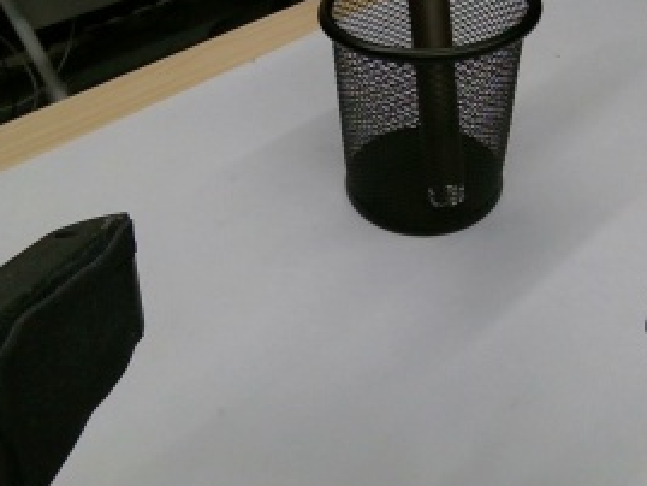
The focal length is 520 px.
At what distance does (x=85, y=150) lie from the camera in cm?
33.6

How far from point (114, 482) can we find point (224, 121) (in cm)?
22.0

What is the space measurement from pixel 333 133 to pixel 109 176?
134mm

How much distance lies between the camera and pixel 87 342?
0.079 m

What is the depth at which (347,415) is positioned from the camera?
0.198 m

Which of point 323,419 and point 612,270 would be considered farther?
point 612,270

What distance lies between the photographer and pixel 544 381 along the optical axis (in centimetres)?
19.6

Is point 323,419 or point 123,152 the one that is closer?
point 323,419

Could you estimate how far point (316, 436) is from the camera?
194 millimetres

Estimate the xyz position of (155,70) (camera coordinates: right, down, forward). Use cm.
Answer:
(-13.9, -14.3, 43.9)

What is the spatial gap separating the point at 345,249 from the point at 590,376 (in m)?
0.120

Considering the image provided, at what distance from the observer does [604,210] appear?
0.250 m

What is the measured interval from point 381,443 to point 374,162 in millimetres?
119

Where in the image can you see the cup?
[431,123]

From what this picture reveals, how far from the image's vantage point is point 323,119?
329 mm

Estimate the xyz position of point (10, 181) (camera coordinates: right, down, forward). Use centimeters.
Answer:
(-18.6, -3.7, 32.3)

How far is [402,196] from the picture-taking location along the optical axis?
0.242m

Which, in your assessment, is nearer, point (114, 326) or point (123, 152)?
point (114, 326)
